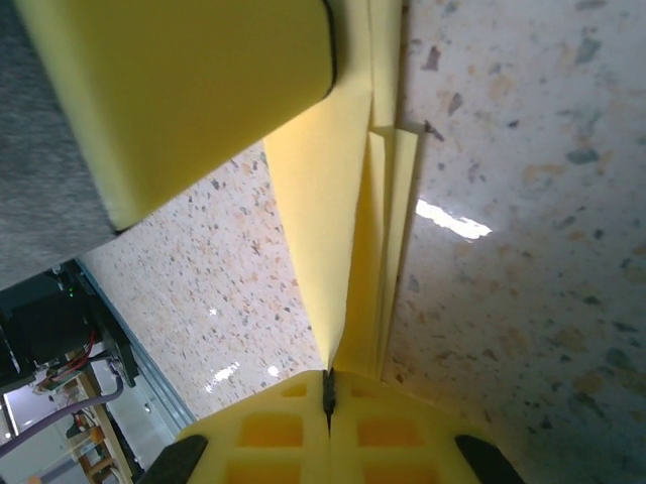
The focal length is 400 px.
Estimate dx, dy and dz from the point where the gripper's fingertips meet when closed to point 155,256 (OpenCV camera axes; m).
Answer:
(-0.085, -0.029, 0.103)

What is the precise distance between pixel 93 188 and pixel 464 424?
0.066 m

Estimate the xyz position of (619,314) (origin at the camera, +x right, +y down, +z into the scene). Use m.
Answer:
(0.038, 0.009, 0.051)

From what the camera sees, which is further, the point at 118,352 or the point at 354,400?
the point at 118,352

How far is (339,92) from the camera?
0.214 feet

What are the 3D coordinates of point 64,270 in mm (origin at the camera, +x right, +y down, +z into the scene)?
(-293, 28, 440)

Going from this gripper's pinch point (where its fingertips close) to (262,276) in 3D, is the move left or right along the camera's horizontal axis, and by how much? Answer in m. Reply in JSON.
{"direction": "left", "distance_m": 0.020}

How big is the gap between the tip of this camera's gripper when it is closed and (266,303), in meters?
0.040

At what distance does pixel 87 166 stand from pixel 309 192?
4.3cm

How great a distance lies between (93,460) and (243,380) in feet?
7.243

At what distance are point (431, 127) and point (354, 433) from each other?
0.051m

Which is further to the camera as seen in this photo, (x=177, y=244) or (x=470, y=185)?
(x=177, y=244)

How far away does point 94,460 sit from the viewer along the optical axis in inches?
72.99

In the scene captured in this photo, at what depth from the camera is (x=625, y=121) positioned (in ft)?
0.142

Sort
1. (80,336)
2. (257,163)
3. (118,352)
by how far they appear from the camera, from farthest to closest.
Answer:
(80,336) > (118,352) > (257,163)

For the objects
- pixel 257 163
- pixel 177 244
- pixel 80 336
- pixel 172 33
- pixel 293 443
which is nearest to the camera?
pixel 172 33

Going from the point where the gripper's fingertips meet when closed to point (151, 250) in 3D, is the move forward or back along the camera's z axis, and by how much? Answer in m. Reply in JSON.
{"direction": "forward", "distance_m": 0.104}

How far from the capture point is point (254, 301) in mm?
130

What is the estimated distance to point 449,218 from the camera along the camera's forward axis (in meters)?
0.064

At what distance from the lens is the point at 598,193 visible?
4.8 cm

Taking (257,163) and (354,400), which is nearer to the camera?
(354,400)

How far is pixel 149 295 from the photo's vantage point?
0.233 m

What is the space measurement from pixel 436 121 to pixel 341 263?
3.3cm

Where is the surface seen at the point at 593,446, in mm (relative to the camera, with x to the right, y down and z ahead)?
(41, 31, 60)

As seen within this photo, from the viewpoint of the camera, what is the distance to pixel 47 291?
0.412 meters

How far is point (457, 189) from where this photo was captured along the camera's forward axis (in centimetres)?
6.1
